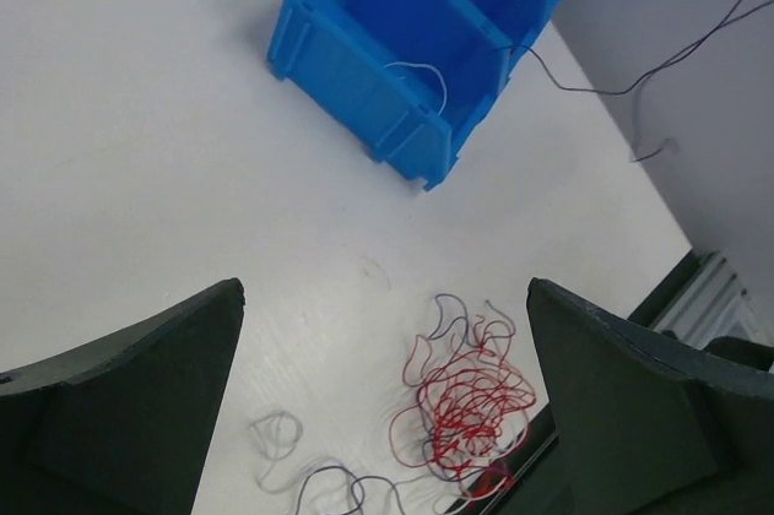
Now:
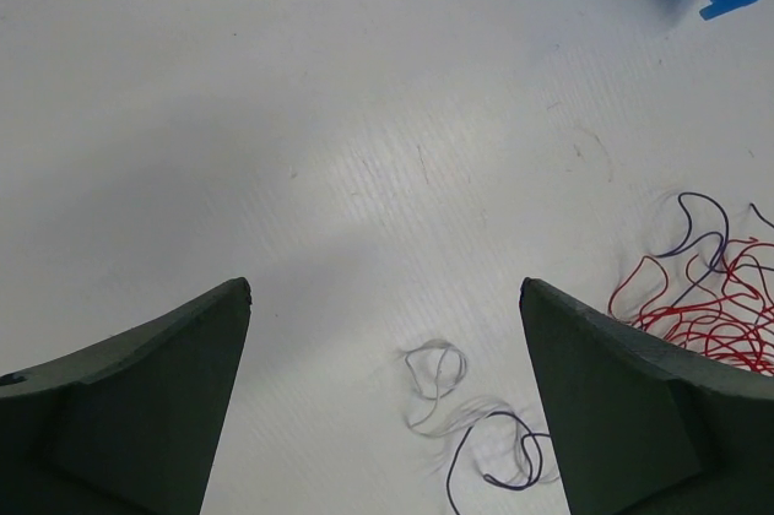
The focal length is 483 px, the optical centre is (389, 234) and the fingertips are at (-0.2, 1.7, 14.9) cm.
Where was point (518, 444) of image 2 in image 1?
[349, 492]
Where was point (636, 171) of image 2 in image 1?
[405, 282]
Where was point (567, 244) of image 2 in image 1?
[366, 334]
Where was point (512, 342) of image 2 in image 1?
[336, 410]
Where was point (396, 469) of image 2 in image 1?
out of view
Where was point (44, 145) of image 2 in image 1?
out of view
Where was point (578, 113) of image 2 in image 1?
[362, 248]
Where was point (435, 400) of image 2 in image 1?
[279, 460]
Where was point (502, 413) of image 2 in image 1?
[333, 467]
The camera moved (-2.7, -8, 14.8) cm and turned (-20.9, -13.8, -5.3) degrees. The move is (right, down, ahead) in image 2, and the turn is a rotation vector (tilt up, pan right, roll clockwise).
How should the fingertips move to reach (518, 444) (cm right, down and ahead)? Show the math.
Match in image 1: (349, 492)
Lens distortion: small
With the camera's turn undone = (349, 492) rotated by (20.9, 13.8, 5.3) degrees = (452, 296)
Disparity in y = 296 - 444 = -148 px
Pixels from centre = 296 - 234 = 62 px
Depth = (focal length · move down - pixels from centre · move ahead) / disparity = (483 · (-8) - 62 · 14.8) / (-148) = (-3864 - 917.6) / (-148) = -4781.6 / (-148) = 32.3 cm
Right of the camera ≈ 8.7 cm
Down from the camera ≈ 14.2 cm
From the fingertips = (right, down, depth) - fingertips = (8.7, 14.2, 32.3) - (-0.2, 1.7, 14.9) = (8.9, 12.5, 17.4) cm
Would the fingertips close on that exact spot? no
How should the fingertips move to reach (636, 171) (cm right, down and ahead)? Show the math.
Match in image 1: (405, 282)
Lens distortion: small
With the camera's turn undone = (405, 282) rotated by (20.9, 13.8, 5.3) degrees = (532, 107)
Disparity in x = 532 - 636 = -104 px
Pixels from centre = 532 - 389 = 143 px
Depth = (focal length · move right - pixels from centre · move ahead) / disparity = (483 · (-2.7) - 143 · 14.8) / (-104) = (-1304.1 - 2116.4) / (-104) = -3420.5 / (-104) = 32.9 cm
Right of the camera ≈ 17.0 cm
Down from the camera ≈ -4.4 cm
From the fingertips = (right, down, depth) - fingertips = (17.0, -4.4, 32.9) - (-0.2, 1.7, 14.9) = (17.2, -6.1, 18.0) cm
Would the fingertips close on that exact spot? no
